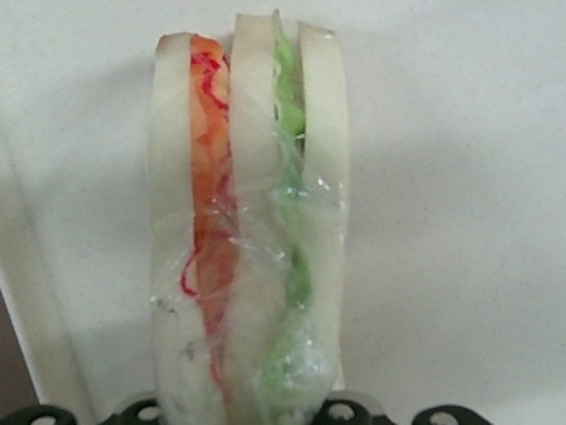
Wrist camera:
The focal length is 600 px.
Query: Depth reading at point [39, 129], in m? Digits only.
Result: 0.204
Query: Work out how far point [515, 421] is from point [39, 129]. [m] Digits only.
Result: 0.193
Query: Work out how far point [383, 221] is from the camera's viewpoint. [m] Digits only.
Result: 0.200
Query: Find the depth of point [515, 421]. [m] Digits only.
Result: 0.215
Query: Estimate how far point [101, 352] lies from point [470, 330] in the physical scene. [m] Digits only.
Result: 0.131
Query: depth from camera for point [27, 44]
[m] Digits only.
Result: 0.196
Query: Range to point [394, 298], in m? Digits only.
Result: 0.207
